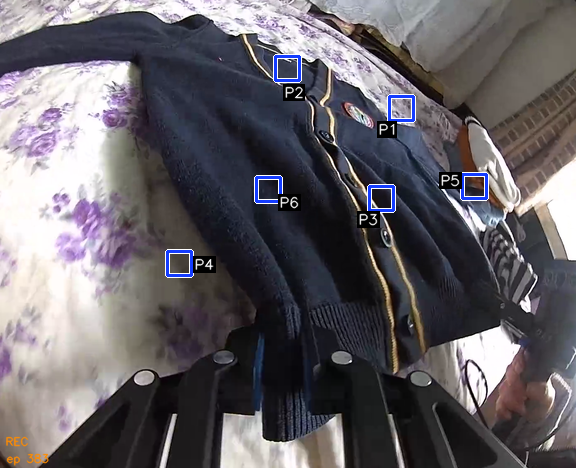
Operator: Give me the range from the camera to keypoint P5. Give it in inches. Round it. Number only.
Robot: 18
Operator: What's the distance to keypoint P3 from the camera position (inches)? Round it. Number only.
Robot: 8
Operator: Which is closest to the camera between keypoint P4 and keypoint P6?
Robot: keypoint P4
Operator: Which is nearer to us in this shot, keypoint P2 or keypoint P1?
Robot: keypoint P2
